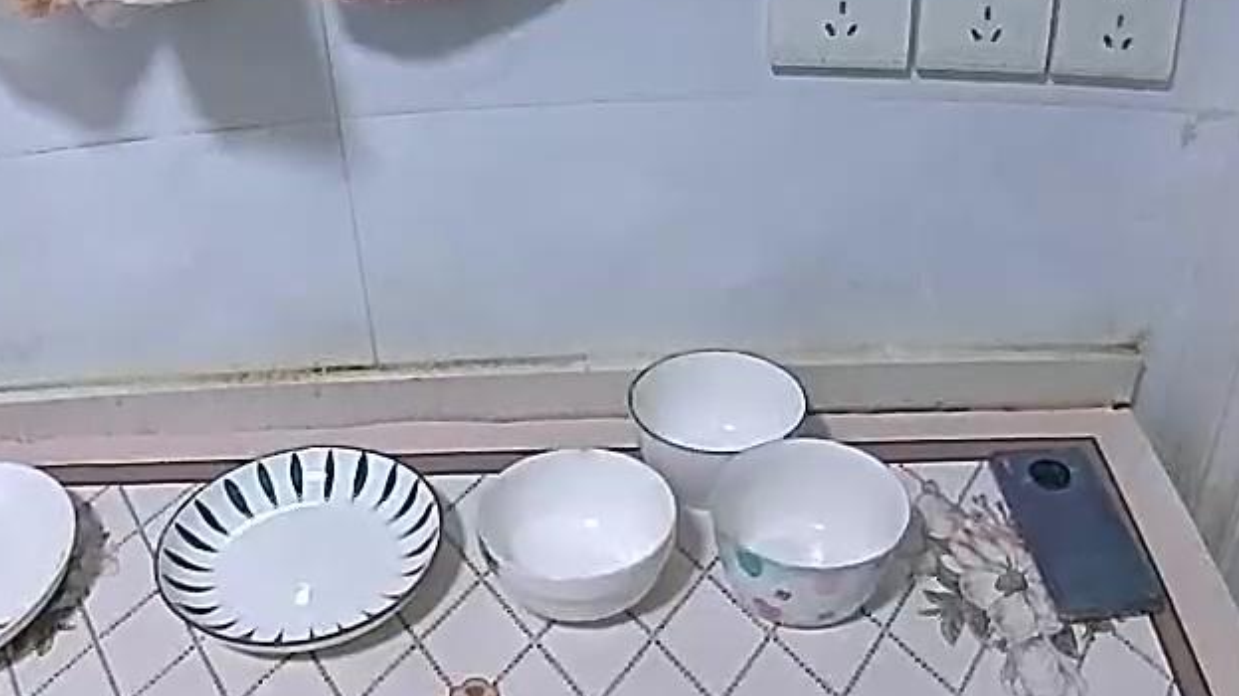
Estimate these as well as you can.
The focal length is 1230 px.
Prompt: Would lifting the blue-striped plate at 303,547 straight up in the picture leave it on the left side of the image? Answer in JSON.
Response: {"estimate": "yes"}

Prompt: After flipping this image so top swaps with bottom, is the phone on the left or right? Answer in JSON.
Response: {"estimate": "right"}

